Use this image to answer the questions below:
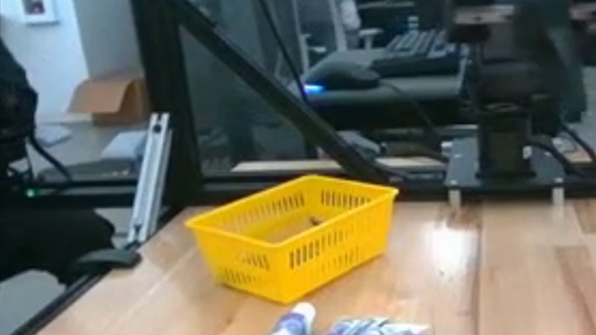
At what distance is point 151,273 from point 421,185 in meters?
0.300

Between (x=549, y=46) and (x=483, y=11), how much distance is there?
0.051 metres

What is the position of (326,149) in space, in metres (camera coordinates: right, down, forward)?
(0.033, -0.018, 0.760)

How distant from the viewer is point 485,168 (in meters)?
0.739

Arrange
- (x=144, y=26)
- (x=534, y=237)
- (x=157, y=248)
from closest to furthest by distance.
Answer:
(x=534, y=237) → (x=157, y=248) → (x=144, y=26)

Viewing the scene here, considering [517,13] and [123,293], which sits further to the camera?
[123,293]

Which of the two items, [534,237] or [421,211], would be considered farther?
[421,211]

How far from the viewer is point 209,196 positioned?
0.817m

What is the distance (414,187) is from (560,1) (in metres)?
0.341

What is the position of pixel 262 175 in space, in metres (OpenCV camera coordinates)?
(-0.040, 0.011, 0.850)

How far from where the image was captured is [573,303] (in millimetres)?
483

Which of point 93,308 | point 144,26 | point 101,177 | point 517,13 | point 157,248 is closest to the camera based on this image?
point 517,13

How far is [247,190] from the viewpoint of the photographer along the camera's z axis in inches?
31.86

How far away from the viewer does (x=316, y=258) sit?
0.548 metres

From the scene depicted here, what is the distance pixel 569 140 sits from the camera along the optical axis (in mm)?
811

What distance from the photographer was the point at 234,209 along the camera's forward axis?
2.040ft

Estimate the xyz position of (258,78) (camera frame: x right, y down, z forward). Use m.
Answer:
(-0.039, -0.092, 0.758)

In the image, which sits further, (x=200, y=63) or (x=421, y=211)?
(x=200, y=63)

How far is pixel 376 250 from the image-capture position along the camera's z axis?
1.964ft

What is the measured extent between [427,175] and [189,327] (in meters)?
0.362

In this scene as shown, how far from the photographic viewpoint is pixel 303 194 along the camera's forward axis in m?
0.671

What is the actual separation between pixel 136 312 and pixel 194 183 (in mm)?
273

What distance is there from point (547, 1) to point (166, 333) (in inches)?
13.87
